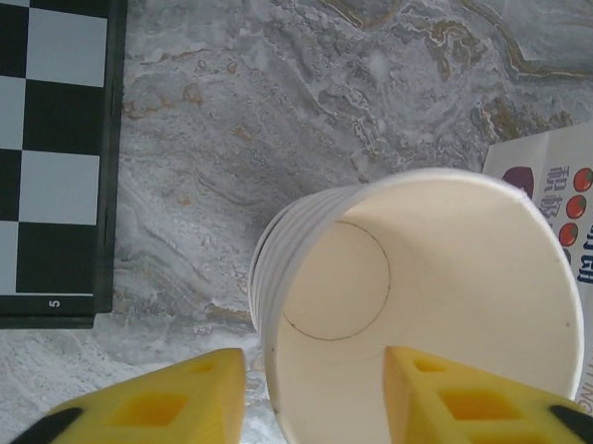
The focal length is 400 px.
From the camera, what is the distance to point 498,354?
0.404ft

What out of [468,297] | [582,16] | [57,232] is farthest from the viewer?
[582,16]

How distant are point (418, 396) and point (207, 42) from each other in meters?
0.28

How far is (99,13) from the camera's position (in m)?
0.23

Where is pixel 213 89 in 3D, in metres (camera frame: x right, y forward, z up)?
(-0.059, 0.279, 0.094)

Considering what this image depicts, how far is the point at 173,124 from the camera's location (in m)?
0.27

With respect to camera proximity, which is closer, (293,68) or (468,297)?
(468,297)

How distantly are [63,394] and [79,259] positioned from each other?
4.13 inches

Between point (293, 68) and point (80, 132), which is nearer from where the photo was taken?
point (80, 132)

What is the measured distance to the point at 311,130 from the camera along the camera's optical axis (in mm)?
292

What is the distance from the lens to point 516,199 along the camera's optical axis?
0.10 meters

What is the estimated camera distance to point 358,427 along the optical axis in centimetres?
12.4

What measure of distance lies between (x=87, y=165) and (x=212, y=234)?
90 millimetres

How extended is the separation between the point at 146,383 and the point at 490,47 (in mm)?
356

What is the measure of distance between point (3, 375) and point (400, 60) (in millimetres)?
356

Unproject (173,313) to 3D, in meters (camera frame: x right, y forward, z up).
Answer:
(-0.086, 0.275, -0.063)

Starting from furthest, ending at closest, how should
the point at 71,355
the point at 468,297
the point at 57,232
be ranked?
1. the point at 71,355
2. the point at 57,232
3. the point at 468,297

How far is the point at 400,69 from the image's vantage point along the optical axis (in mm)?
305

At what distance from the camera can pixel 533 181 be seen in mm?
267

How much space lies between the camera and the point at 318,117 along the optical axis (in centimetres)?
29.3

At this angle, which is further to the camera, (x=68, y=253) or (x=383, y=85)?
(x=383, y=85)

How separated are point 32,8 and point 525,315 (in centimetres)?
28.1

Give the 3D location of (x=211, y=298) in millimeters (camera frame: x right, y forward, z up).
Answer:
(-60, 280, -54)
